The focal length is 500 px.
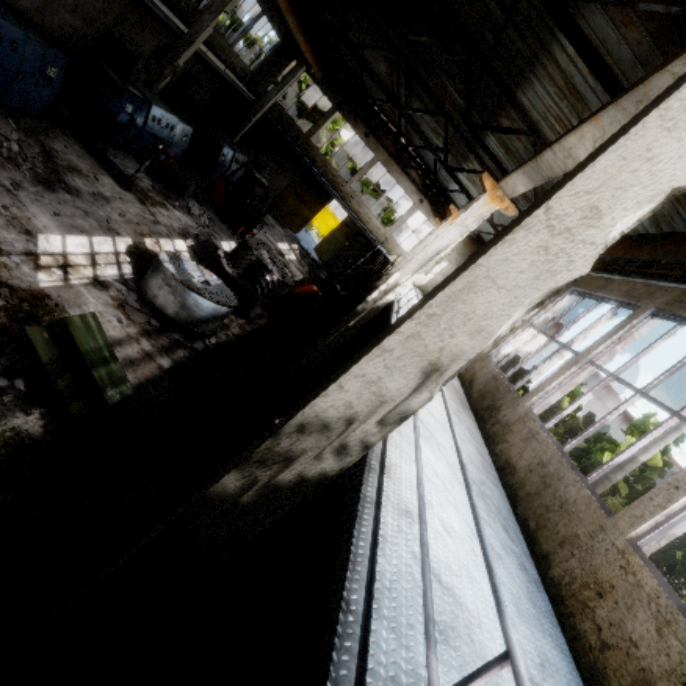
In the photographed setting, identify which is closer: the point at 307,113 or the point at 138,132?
the point at 138,132

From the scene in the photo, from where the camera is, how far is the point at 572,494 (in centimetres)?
558

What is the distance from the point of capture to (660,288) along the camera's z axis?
8255 millimetres

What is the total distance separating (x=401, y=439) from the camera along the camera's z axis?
14.5 ft

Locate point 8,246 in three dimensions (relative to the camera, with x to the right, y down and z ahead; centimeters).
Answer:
(-578, -166, 924)

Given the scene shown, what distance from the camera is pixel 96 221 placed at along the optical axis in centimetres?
1264

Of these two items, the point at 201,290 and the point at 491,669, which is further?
the point at 201,290

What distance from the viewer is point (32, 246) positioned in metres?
9.79

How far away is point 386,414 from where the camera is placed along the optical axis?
121 inches

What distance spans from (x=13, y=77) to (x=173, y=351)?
7.61 m

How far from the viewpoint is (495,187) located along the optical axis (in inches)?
476

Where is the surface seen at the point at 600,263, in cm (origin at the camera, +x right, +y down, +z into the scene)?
(607, -184, 1143)

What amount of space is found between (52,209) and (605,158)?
38.6ft

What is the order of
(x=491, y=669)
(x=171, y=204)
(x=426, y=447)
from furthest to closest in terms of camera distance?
(x=171, y=204), (x=426, y=447), (x=491, y=669)

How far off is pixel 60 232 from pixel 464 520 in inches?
408

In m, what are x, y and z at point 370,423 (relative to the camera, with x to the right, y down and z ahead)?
(0.18, 0.51, 3.09)

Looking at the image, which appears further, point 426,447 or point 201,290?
point 201,290

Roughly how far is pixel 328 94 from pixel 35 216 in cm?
2697

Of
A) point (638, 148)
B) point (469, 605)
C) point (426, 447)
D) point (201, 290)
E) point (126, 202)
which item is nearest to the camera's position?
point (638, 148)

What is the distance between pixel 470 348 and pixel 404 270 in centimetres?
1000

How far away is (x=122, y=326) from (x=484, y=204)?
8.62 metres

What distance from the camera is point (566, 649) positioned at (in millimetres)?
3933

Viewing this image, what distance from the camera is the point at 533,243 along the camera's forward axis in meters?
2.78
